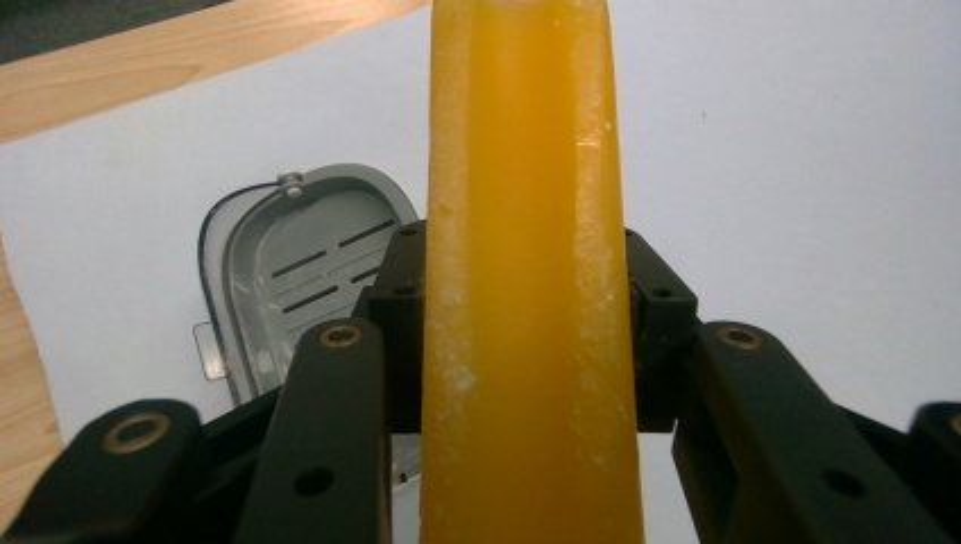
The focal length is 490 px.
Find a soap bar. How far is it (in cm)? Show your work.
Position in the image: (531, 479)
Edge pixels: (427, 271), (624, 271)
Size in pixels = 624 - 427 = 197 px
Actual size ≈ 3.1 cm
Depth = focal length * actual size / size in pixels = 490 * 3.1 / 197 = 7.7 cm
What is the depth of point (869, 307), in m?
0.266
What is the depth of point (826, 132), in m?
0.295
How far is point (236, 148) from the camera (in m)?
0.249
